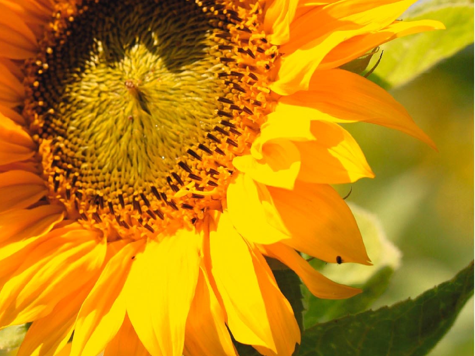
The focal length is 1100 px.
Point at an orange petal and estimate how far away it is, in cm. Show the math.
Location: (353, 102)
Edge pixels: (282, 99), (433, 143)
Apparent size = √((433 − 282)² + (143 − 99)²) = 157 px
True size ≈ 4.2 cm
Distance = focal length × true size ÷ apparent size = 1100 × 4.2 ÷ 157 = 29.4 cm
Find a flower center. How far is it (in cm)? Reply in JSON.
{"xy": [148, 99], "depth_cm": 34.7}
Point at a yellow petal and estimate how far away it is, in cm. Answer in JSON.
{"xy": [251, 296], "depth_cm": 29.5}
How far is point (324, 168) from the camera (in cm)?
29.4
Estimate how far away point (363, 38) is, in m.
0.296
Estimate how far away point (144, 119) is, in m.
0.347
